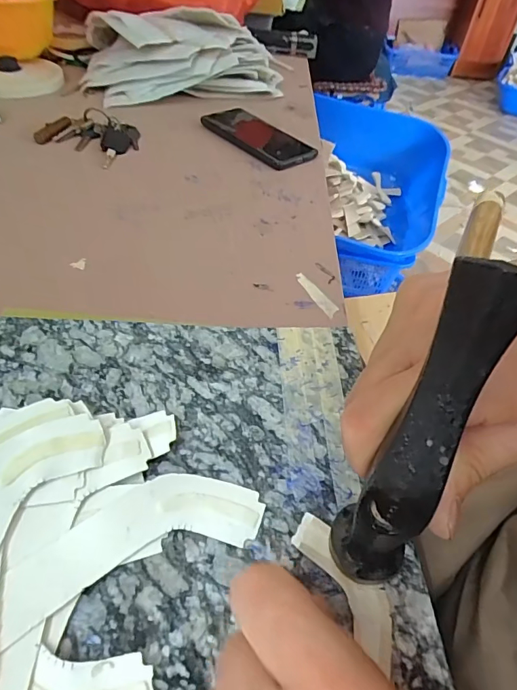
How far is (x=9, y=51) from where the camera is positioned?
68.3 centimetres

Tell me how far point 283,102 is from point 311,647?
2.494 feet

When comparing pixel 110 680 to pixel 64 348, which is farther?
pixel 64 348

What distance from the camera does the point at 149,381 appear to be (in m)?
0.272

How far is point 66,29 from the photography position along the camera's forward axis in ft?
2.595

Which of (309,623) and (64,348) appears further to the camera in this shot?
(64,348)

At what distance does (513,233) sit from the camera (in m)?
1.773

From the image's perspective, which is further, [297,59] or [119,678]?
[297,59]

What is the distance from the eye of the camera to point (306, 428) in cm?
26.0

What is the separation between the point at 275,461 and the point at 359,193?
1.137 metres

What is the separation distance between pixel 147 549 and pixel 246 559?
46mm

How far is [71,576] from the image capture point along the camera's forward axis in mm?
187

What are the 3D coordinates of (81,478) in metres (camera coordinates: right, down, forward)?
(-0.084, 0.063, 0.211)

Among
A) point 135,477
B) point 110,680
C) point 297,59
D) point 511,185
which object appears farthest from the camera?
point 511,185

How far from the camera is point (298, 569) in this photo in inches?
8.15

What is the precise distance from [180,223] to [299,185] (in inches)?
6.20

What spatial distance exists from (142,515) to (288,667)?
0.106 meters

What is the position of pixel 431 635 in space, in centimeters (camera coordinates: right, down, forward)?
(7.5, 12.7, 19.4)

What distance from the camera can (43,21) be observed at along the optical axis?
26.04 inches

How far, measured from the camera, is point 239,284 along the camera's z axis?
40.3 centimetres

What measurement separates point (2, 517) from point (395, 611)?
0.576 feet

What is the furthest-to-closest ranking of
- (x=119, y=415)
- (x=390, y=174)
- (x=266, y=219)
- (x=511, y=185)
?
(x=511, y=185), (x=390, y=174), (x=266, y=219), (x=119, y=415)

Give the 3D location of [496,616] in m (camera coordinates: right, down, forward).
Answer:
(0.141, 0.160, 0.262)
